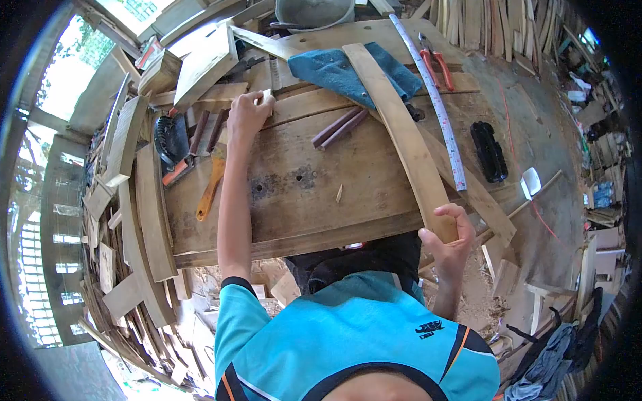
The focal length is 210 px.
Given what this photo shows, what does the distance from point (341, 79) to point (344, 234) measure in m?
0.273

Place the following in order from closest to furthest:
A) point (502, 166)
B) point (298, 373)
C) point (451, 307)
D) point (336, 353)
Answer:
point (298, 373)
point (336, 353)
point (451, 307)
point (502, 166)

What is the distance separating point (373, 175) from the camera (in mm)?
324

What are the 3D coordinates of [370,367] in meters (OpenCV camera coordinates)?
(0.051, 0.171, 0.160)

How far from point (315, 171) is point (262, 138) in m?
0.124

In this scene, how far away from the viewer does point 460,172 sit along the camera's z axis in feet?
0.897

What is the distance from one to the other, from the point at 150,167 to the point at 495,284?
5.423 ft

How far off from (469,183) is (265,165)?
346 mm

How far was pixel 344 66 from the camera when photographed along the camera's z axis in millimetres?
338

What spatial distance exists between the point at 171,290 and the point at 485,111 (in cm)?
202.4

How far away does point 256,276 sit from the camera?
1191mm

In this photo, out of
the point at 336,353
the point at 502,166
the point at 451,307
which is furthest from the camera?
the point at 502,166

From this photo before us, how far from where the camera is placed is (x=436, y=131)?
317 millimetres

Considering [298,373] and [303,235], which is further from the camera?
[303,235]

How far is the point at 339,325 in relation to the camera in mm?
247

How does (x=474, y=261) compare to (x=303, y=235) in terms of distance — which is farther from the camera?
(x=474, y=261)

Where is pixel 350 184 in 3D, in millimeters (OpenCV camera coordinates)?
(46, -25, 329)

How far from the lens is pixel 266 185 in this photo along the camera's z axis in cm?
35.2

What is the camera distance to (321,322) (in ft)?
0.844

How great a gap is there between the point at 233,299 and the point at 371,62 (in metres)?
0.449

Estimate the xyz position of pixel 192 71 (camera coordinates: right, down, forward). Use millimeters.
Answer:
(-312, -319, 370)

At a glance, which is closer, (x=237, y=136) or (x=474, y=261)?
(x=237, y=136)

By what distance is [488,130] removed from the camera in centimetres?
27.7
